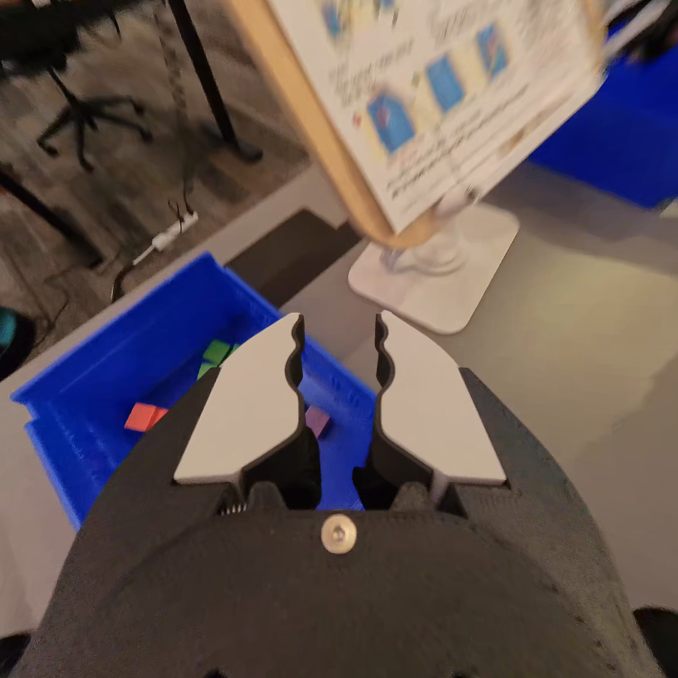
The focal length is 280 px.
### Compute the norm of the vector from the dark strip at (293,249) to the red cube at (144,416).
28.5cm

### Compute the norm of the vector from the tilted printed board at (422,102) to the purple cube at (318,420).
27.4cm

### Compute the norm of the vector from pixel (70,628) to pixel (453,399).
8.6cm

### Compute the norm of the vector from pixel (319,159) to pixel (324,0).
8.0cm

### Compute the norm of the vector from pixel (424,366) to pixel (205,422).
6.6cm

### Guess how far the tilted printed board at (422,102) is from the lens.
19.4cm

